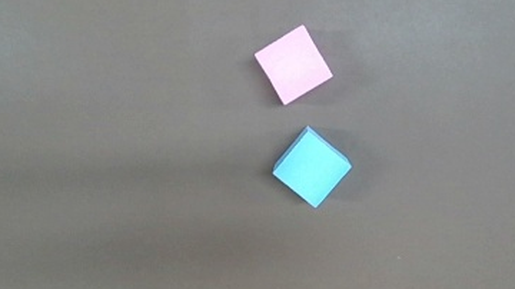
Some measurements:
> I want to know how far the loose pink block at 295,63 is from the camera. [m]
It's roughly 0.572 m from the lens.
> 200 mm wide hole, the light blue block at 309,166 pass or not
Yes.
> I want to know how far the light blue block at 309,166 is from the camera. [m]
It's about 0.589 m away.
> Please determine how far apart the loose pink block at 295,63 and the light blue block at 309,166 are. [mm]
About 109 mm.
